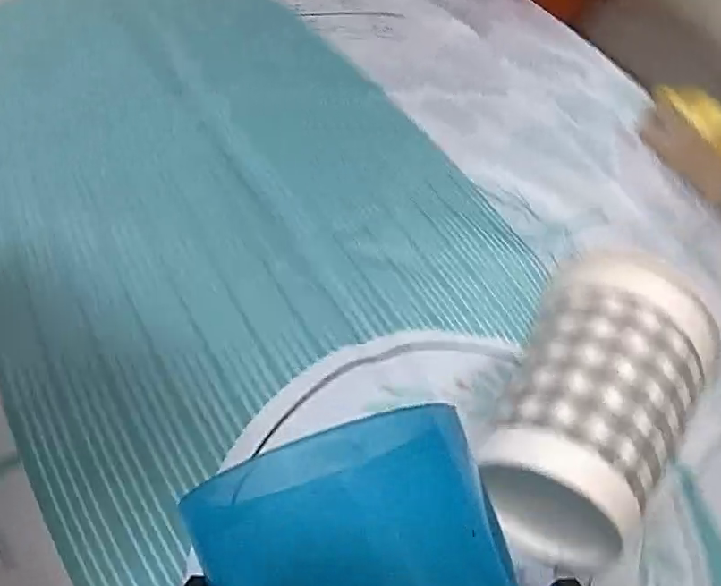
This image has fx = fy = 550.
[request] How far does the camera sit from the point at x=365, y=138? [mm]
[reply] roughly 277mm
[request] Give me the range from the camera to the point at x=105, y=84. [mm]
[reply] roughly 261mm
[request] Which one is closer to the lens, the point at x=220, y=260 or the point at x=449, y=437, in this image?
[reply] the point at x=449, y=437
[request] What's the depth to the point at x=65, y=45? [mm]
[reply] roughly 283mm
